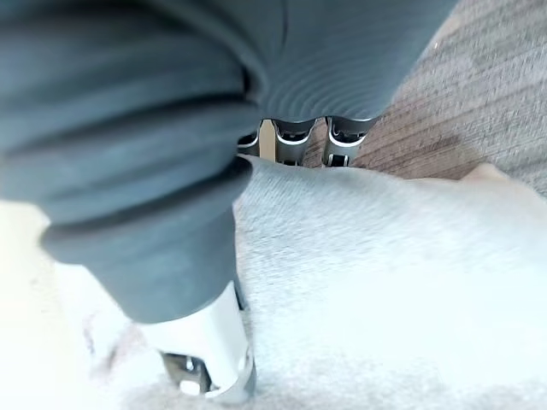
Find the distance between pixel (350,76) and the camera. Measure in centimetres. 7 cm
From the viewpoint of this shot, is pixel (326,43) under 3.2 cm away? no
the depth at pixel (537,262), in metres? 0.13 m
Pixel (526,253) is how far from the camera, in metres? 0.13 m
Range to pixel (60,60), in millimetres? 36 mm
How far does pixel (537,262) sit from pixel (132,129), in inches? 7 in
